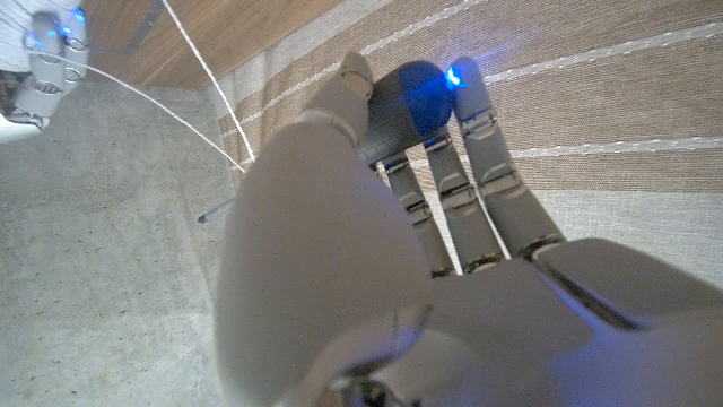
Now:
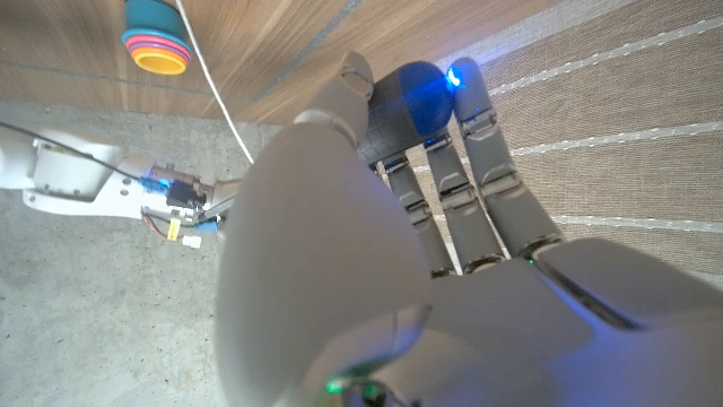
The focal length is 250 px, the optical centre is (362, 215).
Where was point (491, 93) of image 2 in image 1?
[385, 41]
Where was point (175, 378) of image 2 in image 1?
[86, 387]
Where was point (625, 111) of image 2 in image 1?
[489, 55]
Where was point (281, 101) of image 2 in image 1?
[166, 54]
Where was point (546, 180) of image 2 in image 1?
hidden
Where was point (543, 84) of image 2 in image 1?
[427, 30]
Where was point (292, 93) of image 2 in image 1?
[176, 44]
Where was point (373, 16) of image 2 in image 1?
out of view
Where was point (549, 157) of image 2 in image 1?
hidden
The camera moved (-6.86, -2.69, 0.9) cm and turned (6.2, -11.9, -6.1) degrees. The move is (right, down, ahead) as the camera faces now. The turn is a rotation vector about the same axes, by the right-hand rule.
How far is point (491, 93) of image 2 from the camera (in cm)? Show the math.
In image 1: (385, 41)
Lens distortion: small, but non-square pixels can throw off triangulation
Depth ≈ 45.3 cm
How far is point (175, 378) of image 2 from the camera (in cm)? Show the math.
In image 1: (86, 387)
Lens distortion: small, but non-square pixels can throw off triangulation
Depth ≈ 76.2 cm
